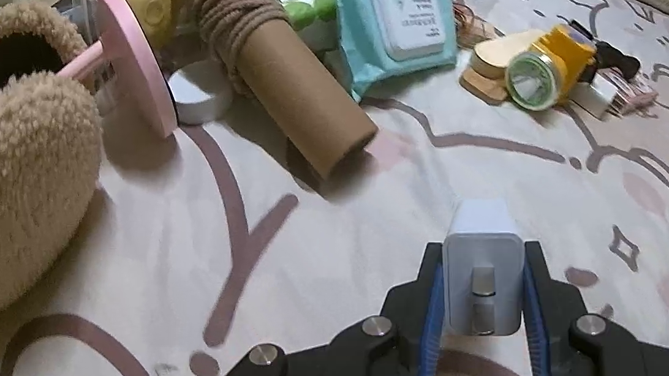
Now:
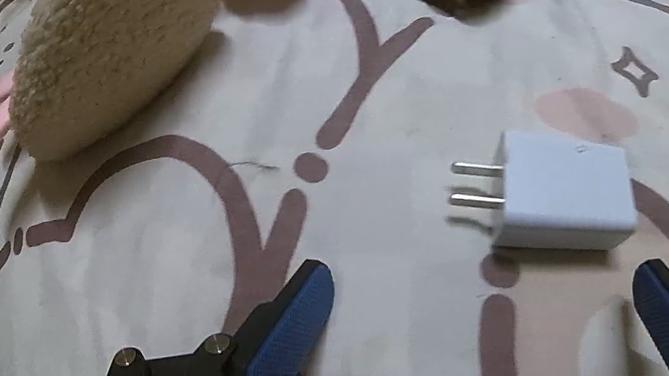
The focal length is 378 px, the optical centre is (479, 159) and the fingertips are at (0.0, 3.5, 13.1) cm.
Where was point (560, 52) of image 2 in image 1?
[418, 234]
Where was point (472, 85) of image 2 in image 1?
[334, 280]
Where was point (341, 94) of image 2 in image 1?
[218, 289]
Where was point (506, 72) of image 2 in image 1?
[365, 263]
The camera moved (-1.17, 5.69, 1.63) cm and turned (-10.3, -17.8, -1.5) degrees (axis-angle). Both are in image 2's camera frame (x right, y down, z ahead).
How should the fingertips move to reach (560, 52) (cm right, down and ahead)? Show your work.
Same point in image 1: (418, 234)
Lens distortion: small
Without the rotation = (418, 234) rotated by (10.3, 17.8, 1.5) degrees = (536, 164)
Parallax in y = 164 - 52 = 112 px
Pixels from centre = 164 - 159 = 5 px
Depth = (focal length * move down - pixels from centre * move ahead) / parallax = (378 * 5.69 - 5 * 1.63) / 112 = (2150.82 - 8.15) / 112 = 2142.67 / 112 = 19.1 cm
Right of the camera: about 4.3 cm
Down from the camera: about -5.6 cm
Offset = (right, down, depth) - fingertips = (4.3, -5.6, 19.1) - (0.0, 3.5, 13.1) = (4.3, -9.1, 6.0) cm
Between the fingers? no
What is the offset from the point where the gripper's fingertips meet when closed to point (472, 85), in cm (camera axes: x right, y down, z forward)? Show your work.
Same point in image 1: (334, 280)
Lens distortion: too large to triangulate
Depth: about 16.5 cm
Right of the camera = (x - centre x) * depth / focal length = (472 - 479) * 16.5 / 378 = -0.3 cm
Down from the camera = (y - centre y) * depth / focal length = (85 - 159) * 16.5 / 378 = -3.2 cm
Offset = (right, down, depth) - fingertips = (-0.3, -3.2, 16.5) - (0.0, 3.5, 13.1) = (-0.3, -6.7, 3.4) cm
Between the fingers? no
